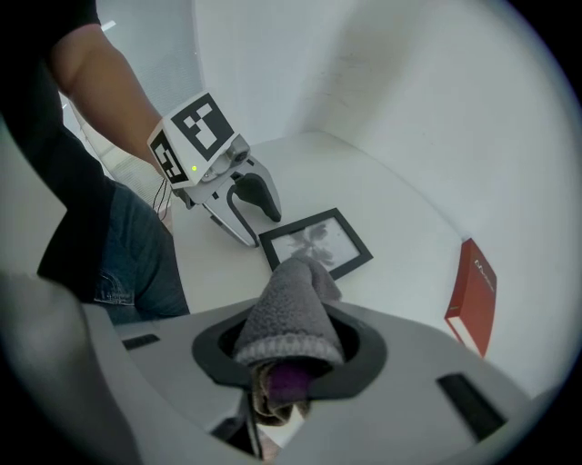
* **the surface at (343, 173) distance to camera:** 34 cm
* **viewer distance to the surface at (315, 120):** 50 cm
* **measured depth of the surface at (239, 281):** 19 cm
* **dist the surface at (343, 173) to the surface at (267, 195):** 23 cm
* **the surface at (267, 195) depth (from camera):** 22 cm
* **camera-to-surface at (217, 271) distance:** 19 cm
